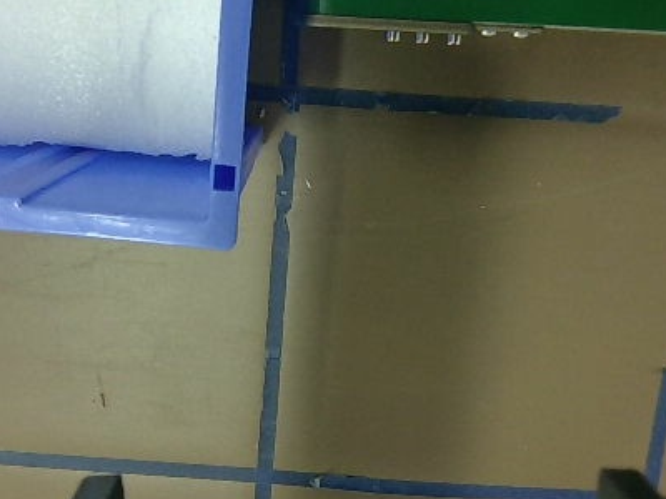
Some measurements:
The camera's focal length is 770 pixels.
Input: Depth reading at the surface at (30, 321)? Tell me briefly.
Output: Close to 0.458 m.
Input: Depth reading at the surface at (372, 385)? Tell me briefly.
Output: Close to 0.475 m.
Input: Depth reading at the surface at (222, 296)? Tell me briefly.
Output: Close to 0.457 m.
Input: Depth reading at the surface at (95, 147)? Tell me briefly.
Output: Close to 0.398 m.
